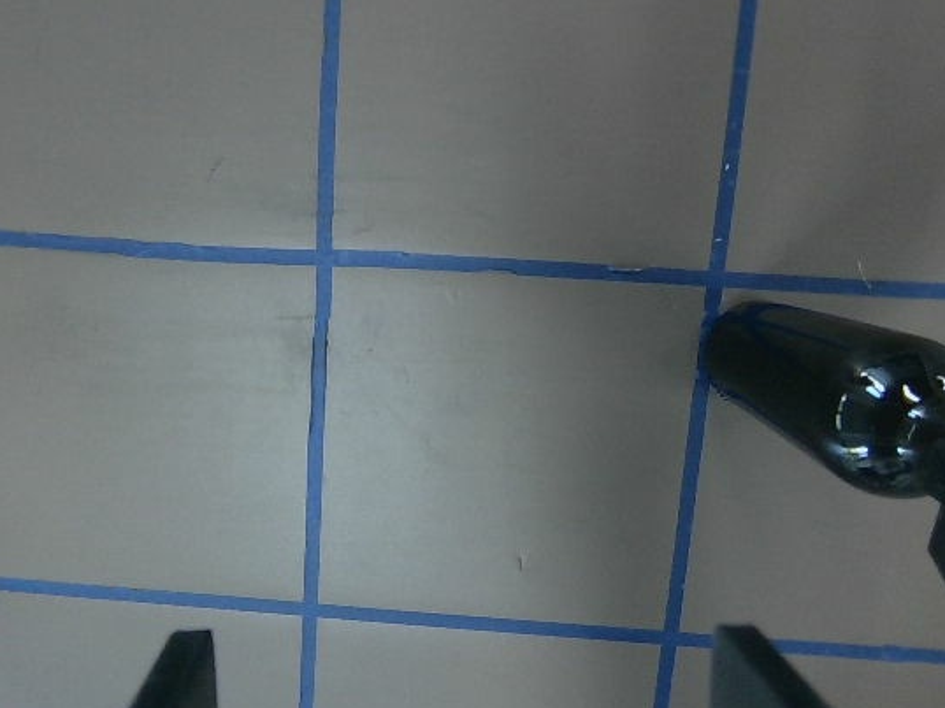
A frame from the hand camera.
The approach-axis offset between the TCP and the bottle at (856, 390) is 0.19 metres.
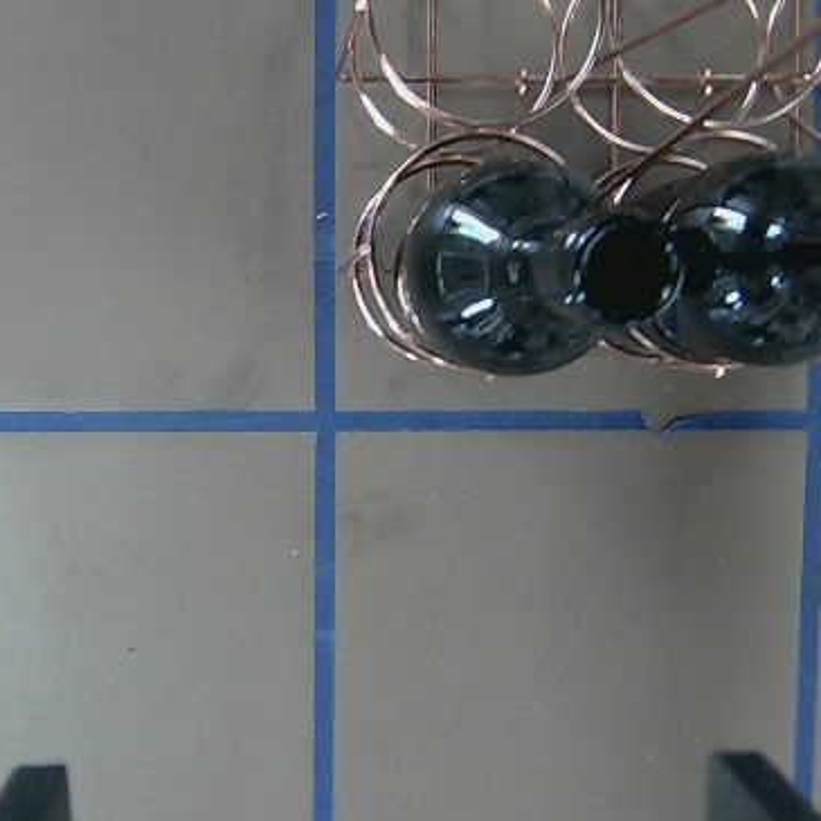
The approach-axis offset between the TCP and the bottle at (516, 273) is 0.15 metres.
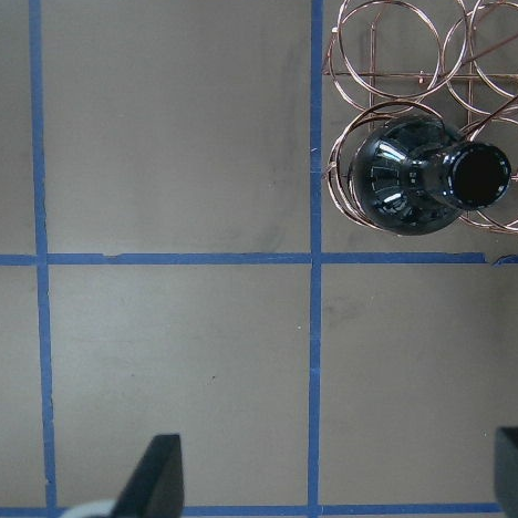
The approach-axis offset between the TCP and the bottle at (416, 175) is 0.11 metres.
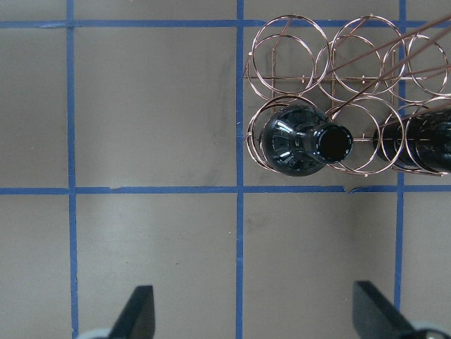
The approach-axis offset between the TCP and the bottle at (299, 141) is 0.12 metres.
